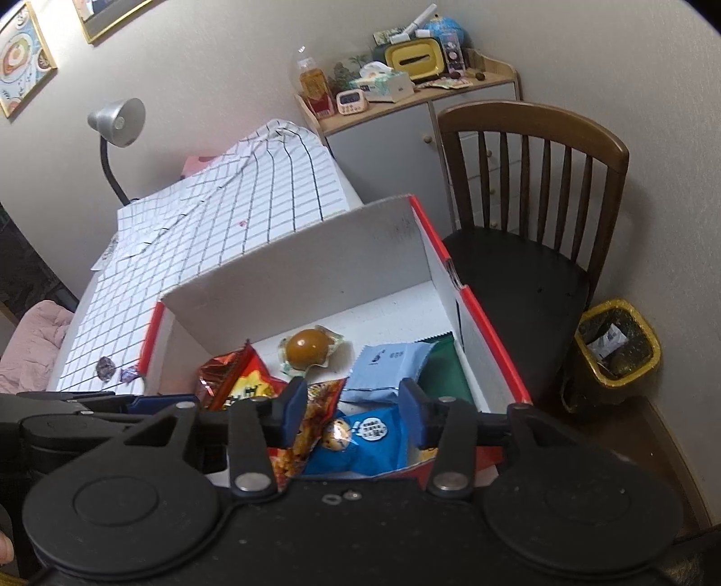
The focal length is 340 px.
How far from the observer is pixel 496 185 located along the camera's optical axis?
80.2cm

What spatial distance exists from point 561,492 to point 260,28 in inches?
47.17

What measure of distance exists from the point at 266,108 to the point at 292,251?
35.83 inches

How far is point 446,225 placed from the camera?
1.05 m

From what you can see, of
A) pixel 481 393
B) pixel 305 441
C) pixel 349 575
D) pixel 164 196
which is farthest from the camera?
pixel 164 196

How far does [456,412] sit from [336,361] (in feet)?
0.81

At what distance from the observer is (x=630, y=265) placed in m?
0.64

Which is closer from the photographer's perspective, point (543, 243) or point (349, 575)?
point (349, 575)

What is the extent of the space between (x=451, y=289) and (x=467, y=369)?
0.267 feet

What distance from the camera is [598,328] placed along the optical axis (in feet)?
2.48

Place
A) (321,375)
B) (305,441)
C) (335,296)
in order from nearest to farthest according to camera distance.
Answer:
1. (305,441)
2. (321,375)
3. (335,296)

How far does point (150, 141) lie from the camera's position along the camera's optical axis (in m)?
0.90

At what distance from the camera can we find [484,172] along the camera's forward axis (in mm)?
745

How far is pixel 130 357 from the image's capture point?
0.46 metres

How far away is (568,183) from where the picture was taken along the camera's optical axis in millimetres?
590

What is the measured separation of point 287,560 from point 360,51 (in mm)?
1180

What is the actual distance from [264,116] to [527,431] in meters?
1.17

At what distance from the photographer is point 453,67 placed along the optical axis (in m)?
0.81

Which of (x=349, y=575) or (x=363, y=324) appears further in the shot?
(x=363, y=324)

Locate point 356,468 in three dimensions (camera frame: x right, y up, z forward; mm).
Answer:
(1, -118, 227)

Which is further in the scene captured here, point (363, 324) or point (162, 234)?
point (162, 234)

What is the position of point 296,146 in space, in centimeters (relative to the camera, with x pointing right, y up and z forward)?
(-14.6, 40.6, 76.5)

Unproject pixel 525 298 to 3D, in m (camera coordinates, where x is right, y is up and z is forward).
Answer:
(0.370, 0.022, 0.663)
